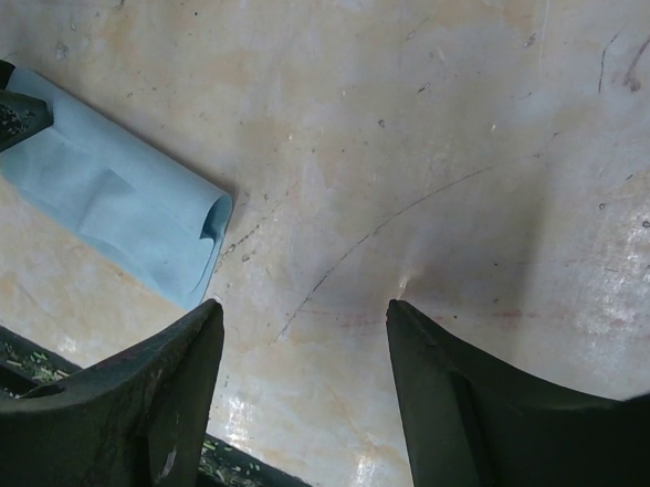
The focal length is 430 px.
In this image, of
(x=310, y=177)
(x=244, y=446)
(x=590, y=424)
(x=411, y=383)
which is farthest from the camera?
(x=244, y=446)

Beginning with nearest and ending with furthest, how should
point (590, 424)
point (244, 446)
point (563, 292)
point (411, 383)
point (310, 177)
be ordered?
point (590, 424), point (411, 383), point (563, 292), point (310, 177), point (244, 446)

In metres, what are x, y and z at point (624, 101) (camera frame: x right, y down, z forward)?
(0.085, -0.040, 0.123)

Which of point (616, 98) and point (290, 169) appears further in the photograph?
point (290, 169)

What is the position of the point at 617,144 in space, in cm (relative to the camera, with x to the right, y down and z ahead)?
(8.5, -2.9, 12.6)

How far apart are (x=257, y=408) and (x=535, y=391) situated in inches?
5.77

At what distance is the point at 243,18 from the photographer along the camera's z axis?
0.542 feet

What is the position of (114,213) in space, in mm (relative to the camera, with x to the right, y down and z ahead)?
(-101, -14, 205)

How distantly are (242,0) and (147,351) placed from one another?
0.136m

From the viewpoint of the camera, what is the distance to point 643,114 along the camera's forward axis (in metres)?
0.122

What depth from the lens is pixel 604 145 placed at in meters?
0.127

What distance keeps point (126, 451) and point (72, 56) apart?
0.661 ft

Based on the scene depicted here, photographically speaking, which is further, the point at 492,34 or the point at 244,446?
the point at 244,446

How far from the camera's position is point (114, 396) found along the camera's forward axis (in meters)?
0.068

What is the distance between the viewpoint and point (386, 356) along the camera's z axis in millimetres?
165

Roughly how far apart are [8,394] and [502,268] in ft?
0.997

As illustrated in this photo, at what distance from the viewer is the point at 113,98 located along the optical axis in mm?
197

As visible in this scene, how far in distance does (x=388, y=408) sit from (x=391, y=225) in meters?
0.071

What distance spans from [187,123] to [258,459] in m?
0.156

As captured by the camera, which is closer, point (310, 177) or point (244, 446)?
point (310, 177)

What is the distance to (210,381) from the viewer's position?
0.128 metres

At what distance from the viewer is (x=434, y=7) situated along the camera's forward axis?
13.9cm

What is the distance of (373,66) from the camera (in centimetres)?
14.9
